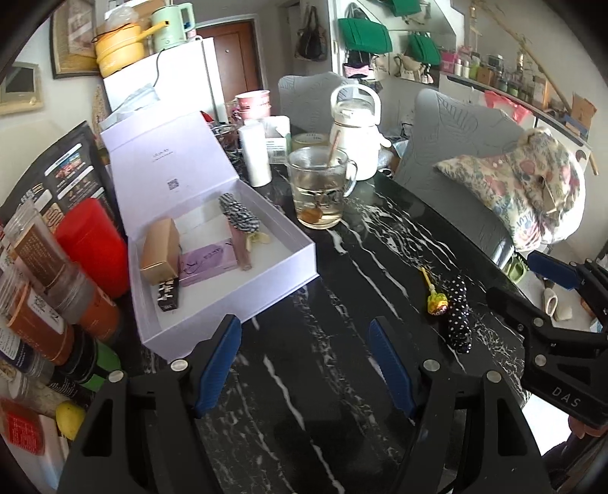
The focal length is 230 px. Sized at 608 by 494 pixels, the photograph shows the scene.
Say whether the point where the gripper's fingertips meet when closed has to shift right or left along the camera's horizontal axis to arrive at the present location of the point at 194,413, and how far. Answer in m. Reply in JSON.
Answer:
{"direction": "left", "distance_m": 0.035}

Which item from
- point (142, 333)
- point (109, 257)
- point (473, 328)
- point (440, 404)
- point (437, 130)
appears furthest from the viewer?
point (437, 130)

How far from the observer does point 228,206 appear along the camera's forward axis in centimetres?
33.0

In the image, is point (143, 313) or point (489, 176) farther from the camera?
point (489, 176)

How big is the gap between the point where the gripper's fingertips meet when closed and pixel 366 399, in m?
0.138

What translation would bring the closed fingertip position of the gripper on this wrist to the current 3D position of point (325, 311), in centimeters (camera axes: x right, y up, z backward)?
(2.6, -2.8, -13.6)

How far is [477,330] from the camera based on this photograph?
0.726 ft

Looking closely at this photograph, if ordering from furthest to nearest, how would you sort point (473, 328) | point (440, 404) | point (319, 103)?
point (319, 103), point (473, 328), point (440, 404)

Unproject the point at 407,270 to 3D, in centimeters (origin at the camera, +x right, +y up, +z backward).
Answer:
(14.2, -1.9, -29.6)

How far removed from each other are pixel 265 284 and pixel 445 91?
1.804m

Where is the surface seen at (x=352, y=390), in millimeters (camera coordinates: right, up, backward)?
(49, -133, -201)

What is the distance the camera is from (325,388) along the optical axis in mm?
206

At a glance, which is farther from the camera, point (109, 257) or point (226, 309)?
point (109, 257)

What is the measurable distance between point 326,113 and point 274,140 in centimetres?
28.3

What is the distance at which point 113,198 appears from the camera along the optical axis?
0.327 metres

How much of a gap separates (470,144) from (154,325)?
27.98 inches

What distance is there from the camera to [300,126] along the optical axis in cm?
78.2

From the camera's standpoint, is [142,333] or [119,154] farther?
[119,154]

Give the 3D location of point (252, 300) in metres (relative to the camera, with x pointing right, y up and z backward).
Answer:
(-0.055, -0.047, -0.251)

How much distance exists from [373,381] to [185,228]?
0.372m

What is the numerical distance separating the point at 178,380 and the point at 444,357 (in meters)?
0.258

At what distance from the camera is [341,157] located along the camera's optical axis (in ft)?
1.057

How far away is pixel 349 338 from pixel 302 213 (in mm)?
194

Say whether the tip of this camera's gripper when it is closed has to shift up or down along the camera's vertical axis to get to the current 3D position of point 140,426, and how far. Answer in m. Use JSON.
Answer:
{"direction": "down", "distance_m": 0.024}

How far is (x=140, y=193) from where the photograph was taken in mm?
329

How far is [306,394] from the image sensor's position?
0.203 meters

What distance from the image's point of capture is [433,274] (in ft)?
0.940
